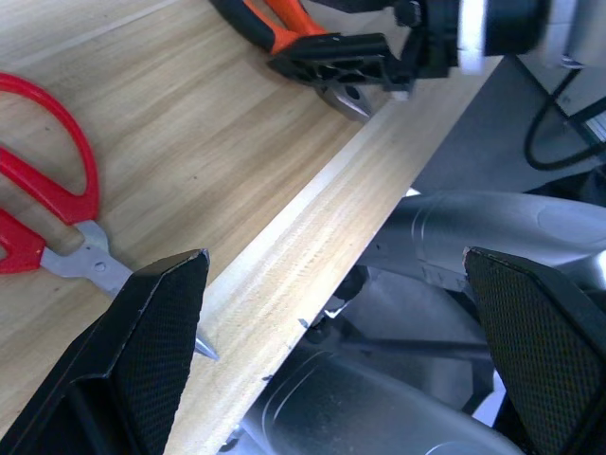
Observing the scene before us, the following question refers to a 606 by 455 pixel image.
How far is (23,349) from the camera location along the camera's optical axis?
5.95 inches

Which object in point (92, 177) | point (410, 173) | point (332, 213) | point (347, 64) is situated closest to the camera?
point (92, 177)

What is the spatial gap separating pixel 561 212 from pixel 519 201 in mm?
37

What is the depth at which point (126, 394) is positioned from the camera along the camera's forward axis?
2.39 inches

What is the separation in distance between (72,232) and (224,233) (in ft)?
0.235

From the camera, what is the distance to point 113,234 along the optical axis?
0.179m

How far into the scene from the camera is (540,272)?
0.248 feet

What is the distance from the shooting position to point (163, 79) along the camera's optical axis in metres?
0.214

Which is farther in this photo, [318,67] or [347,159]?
[347,159]

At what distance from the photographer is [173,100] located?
213 millimetres

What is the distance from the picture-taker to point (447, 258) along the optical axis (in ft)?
1.210

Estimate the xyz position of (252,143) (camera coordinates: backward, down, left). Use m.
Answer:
(-0.227, -0.052, 0.029)

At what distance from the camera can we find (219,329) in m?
0.187

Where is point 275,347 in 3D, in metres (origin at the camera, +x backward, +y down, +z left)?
(-0.196, 0.061, 0.013)

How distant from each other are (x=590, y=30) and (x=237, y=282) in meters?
0.202

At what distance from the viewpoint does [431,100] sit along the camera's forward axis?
0.315 metres

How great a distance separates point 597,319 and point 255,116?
20.8cm

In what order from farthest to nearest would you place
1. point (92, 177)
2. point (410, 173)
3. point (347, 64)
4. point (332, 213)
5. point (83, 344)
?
point (410, 173) → point (332, 213) → point (347, 64) → point (92, 177) → point (83, 344)

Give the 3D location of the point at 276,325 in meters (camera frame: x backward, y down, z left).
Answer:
(-0.200, 0.051, 0.013)

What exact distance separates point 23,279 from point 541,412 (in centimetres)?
18.7

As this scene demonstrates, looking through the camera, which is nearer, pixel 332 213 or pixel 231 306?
pixel 231 306

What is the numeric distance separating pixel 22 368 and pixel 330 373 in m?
0.192

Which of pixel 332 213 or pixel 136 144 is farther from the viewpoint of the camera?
pixel 332 213
